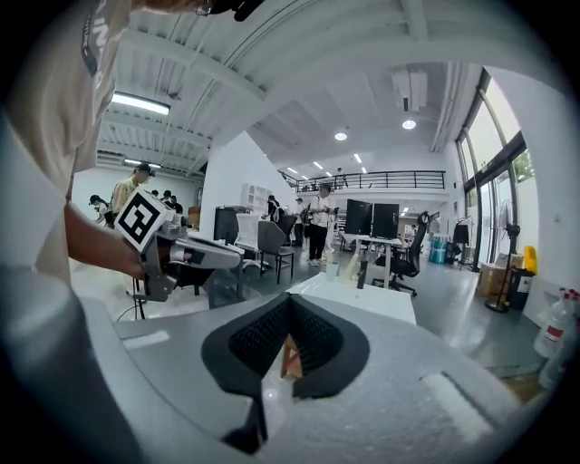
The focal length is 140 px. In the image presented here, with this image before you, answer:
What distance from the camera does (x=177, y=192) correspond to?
3992 millimetres

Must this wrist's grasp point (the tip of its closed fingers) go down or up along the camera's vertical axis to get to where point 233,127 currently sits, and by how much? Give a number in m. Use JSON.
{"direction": "up", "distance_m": 1.805}

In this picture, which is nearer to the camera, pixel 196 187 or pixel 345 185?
pixel 196 187

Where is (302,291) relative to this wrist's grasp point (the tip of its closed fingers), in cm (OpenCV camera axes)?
(7.4, 27.6, 57.1)

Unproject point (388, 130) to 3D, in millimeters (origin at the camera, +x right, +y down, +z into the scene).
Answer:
(4055, -4041, 4166)

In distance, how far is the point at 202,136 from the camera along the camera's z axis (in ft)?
7.821

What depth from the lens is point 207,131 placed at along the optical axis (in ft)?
7.438

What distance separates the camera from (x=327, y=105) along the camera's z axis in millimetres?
3852

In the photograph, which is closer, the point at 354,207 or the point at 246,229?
the point at 354,207

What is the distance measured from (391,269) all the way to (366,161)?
5801 mm

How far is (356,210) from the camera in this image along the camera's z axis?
1660 millimetres

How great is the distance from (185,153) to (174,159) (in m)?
0.491

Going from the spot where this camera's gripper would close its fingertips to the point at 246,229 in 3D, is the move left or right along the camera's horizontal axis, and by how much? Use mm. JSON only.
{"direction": "left", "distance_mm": 644}

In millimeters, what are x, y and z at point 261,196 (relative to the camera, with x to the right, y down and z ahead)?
(-870, -1008, 4159)

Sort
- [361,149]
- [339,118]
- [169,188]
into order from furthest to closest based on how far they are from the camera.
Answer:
[361,149], [339,118], [169,188]

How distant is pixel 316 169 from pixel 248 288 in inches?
270.08

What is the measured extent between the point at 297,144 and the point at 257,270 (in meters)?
6.549

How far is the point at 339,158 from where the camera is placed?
6.072 metres

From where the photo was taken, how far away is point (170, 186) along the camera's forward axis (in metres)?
3.795

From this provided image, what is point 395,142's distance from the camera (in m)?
4.201

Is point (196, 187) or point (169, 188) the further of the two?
point (196, 187)

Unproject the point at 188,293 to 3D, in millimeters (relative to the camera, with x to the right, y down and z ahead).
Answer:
(-1392, 898, 1548)

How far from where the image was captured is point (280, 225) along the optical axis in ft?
7.453

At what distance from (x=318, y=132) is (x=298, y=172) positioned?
2.304 metres

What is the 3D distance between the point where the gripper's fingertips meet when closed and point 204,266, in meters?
0.144

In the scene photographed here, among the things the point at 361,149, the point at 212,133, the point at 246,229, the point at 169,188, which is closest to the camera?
the point at 246,229

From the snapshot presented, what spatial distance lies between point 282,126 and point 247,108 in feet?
15.232
